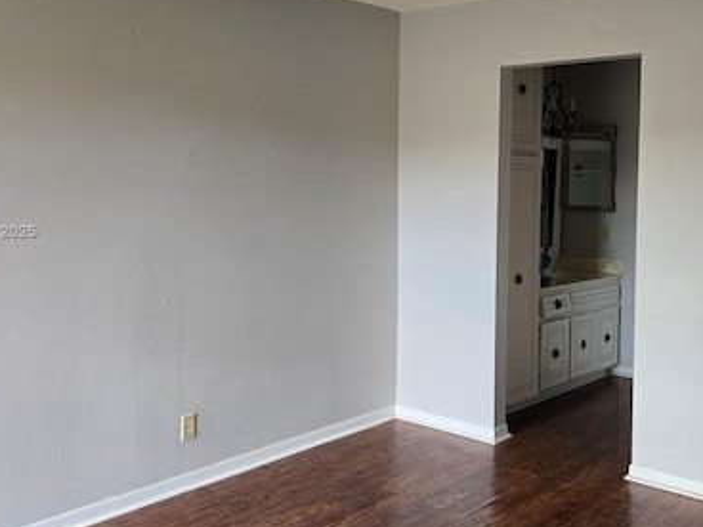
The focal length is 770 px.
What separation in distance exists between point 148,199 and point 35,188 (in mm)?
497

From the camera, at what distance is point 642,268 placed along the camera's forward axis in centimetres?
372

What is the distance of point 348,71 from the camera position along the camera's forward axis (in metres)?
4.37

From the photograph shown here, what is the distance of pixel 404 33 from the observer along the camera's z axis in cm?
466

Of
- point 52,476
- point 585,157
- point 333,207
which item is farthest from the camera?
point 585,157

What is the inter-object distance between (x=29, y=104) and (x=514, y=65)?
2467 mm

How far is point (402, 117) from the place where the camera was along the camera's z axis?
471 cm

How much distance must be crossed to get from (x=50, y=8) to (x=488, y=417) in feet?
10.0

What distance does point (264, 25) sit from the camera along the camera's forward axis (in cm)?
390

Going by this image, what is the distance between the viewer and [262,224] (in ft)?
13.1

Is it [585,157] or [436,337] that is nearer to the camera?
[436,337]

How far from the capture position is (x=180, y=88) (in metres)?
3.57

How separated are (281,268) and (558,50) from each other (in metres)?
1.87

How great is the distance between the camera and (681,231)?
3.58 metres

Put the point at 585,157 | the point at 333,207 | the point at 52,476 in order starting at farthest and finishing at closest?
1. the point at 585,157
2. the point at 333,207
3. the point at 52,476

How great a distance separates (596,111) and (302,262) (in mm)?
3005

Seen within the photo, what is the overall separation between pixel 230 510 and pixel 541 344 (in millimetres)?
2413

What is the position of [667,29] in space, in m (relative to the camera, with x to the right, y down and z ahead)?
(1.52, -1.13, 3.55)

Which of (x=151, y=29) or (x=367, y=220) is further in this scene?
(x=367, y=220)

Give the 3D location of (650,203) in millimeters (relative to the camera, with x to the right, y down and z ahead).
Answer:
(1472, -296, 3669)

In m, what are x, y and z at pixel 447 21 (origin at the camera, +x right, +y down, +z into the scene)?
(0.57, -1.42, 4.43)

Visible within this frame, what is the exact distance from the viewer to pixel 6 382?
10.3ft
